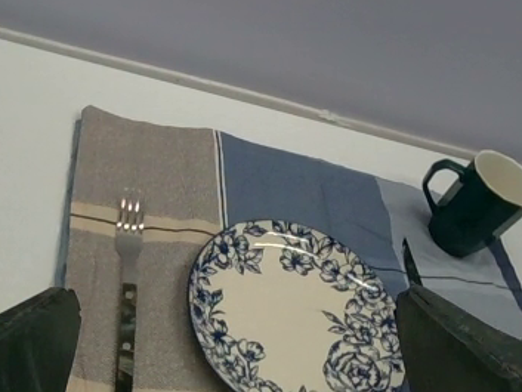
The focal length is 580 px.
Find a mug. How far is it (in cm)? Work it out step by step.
Pixel: (478, 201)
Endpoints: (429, 227), (517, 163)
Apparent span = √((517 - 429)² + (227 - 163)²) = 109 px
Real span ≈ 12.1 cm
Distance = focal length × real span / apparent span = 580 × 12.1 / 109 = 64.4 cm
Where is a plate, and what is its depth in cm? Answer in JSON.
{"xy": [293, 320], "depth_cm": 52.8}
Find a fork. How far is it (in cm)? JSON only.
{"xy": [126, 312], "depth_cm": 46.6}
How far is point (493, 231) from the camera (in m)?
0.642
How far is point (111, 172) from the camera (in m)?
0.557
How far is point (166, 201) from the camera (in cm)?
55.7
